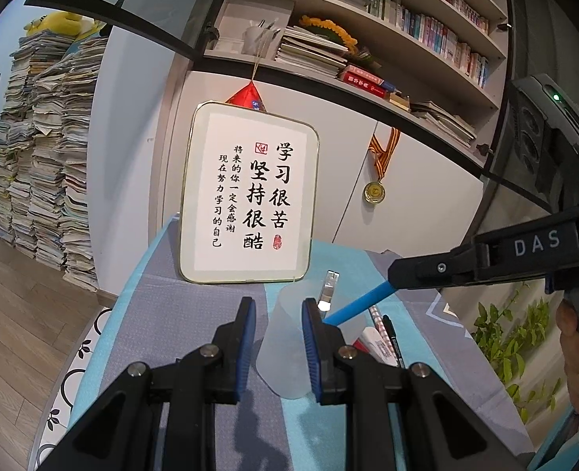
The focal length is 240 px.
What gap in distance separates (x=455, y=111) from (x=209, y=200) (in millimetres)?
1140

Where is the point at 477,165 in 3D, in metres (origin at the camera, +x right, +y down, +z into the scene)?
(0.709, -0.268, 0.686)

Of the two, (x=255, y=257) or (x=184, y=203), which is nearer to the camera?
(x=184, y=203)

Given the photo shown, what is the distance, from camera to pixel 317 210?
69.1cm

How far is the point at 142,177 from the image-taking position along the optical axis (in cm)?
53.4

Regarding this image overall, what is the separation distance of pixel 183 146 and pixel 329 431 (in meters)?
0.658

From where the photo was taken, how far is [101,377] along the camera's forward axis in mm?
137

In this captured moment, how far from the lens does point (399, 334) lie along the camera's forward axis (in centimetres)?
32.0

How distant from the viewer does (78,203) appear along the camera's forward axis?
0.615 m

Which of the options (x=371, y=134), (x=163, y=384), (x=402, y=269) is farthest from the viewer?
(x=371, y=134)

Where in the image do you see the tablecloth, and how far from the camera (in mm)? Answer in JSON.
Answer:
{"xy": [185, 310], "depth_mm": 251}

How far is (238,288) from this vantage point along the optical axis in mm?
316

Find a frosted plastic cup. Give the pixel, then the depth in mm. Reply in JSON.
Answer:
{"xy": [292, 341], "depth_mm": 165}

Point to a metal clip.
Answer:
[328,288]

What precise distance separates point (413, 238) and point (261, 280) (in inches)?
25.04

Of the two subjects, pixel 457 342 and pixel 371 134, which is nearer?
pixel 457 342

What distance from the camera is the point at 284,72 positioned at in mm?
529

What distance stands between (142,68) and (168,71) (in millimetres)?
77

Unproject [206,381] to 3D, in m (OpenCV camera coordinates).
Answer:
(-0.026, 0.045, 0.063)

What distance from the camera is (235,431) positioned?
0.148 meters
